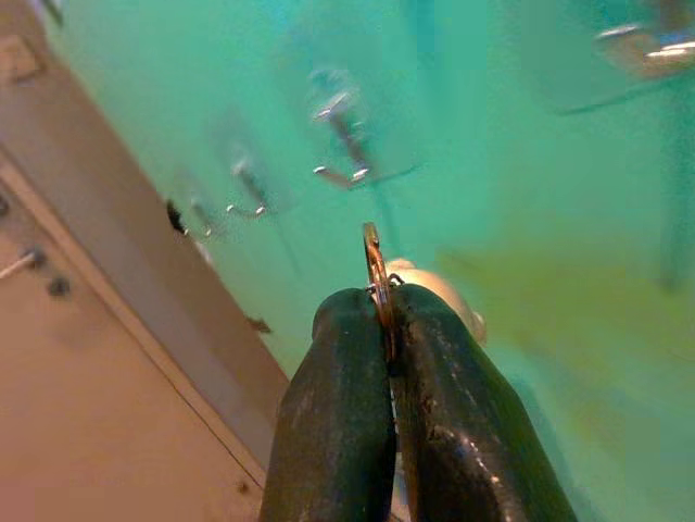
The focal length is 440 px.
(1) Compute the depth of the spot at pixel (459, 360) in camera coordinates.
[a] 3.6 centimeters
[b] 6.8 centimeters
Solution: b
(2) Compute the depth of the spot at pixel (427, 52) in camera coordinates.
[a] 52.1 centimeters
[b] 32.9 centimeters
[c] 20.7 centimeters
[d] 13.1 centimeters
Solution: d
(3) Compute the depth of the spot at pixel (191, 211) in camera coordinates.
[a] 80.0 centimeters
[b] 39.9 centimeters
[c] 28.2 centimeters
[d] 56.5 centimeters
Solution: b
(4) Compute the depth of the spot at pixel (417, 92) in camera coordinates.
[a] 8.8 centimeters
[b] 14.2 centimeters
Solution: b
(5) Compute the depth of the spot at pixel (692, 124) in camera coordinates.
[a] 9.5 centimeters
[b] 17.9 centimeters
Solution: a
(6) Compute the depth of the spot at pixel (342, 381) in camera coordinates.
[a] 1.3 centimeters
[b] 6.3 centimeters
[c] 2.9 centimeters
Solution: b
(7) Looking at this photo, what's the depth of the spot at pixel (643, 198)?
[a] 19.0 centimeters
[b] 11.2 centimeters
Solution: b
(8) In the actual world, the spot at pixel (191, 211) is how far from the spot at pixel (643, 198)?
[a] 71.3 centimeters
[b] 36.2 centimeters
Solution: b
